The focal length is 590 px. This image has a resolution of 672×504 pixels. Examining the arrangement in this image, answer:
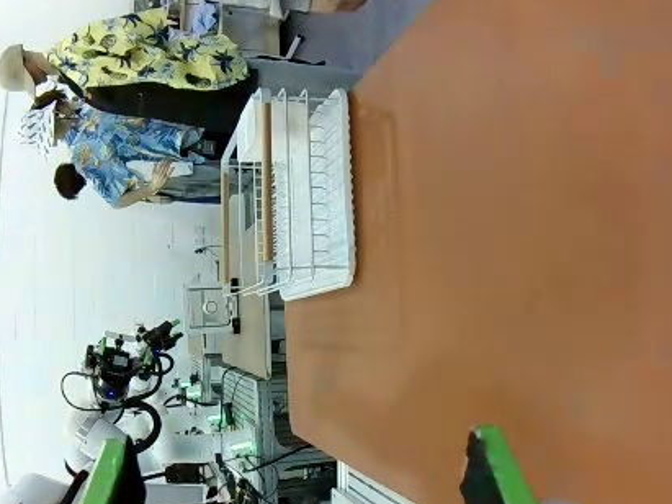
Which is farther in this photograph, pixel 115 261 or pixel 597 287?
pixel 115 261

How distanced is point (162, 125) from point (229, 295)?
851mm

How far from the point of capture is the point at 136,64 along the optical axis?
1.974 m

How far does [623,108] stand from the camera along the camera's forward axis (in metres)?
0.390

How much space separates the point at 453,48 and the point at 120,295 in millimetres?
5600

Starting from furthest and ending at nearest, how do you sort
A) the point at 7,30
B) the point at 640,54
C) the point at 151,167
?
the point at 7,30, the point at 151,167, the point at 640,54

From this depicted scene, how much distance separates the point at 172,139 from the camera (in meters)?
2.632

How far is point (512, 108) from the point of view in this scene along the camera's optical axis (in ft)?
1.719

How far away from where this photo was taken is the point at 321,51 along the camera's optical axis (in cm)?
406.4

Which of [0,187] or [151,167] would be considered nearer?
[151,167]

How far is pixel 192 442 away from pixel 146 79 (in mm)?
1349

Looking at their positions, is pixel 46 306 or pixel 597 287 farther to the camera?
pixel 46 306

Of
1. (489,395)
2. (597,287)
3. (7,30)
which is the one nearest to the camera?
(597,287)

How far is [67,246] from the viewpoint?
5498 millimetres

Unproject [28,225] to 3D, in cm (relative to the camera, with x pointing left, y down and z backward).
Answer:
(302.6, -31.0, -532.1)

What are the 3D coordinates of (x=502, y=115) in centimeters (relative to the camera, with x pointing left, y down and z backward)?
(-15.7, -13.0, -53.7)

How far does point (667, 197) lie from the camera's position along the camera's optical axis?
1.160 ft

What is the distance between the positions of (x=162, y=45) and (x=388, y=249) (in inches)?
63.46

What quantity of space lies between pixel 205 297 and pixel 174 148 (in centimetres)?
70.7

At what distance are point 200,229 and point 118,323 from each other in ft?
4.226

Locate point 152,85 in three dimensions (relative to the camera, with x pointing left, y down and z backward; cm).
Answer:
(66.1, -61.5, -204.3)

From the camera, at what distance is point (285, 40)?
15.875 ft

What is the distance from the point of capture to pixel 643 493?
0.355 meters
